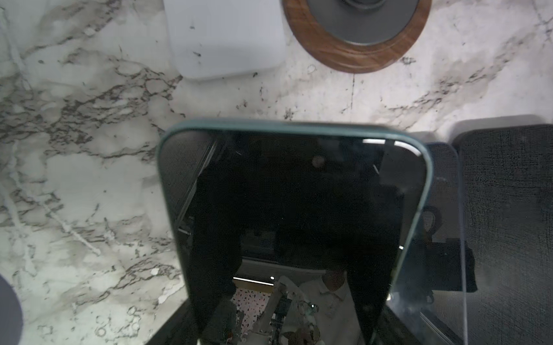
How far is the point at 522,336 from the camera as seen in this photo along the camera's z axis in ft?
0.448

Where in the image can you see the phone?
[295, 204]

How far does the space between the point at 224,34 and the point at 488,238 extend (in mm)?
202

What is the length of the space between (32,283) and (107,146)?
0.293 feet

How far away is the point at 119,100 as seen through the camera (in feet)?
0.447

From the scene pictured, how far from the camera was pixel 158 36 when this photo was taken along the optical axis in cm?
13.8

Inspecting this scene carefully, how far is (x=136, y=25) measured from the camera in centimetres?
13.8

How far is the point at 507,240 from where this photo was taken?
0.136m

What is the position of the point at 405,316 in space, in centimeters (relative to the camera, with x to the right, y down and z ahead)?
(8.2, 8.5, 13.3)

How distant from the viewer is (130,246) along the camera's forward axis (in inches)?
5.28

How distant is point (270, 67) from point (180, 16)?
5.8 centimetres

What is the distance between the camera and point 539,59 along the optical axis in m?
0.149

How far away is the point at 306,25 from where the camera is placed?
13.6 cm

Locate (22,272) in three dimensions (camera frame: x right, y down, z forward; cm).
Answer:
(-15.3, 5.6, 13.1)

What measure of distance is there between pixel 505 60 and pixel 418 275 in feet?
0.481
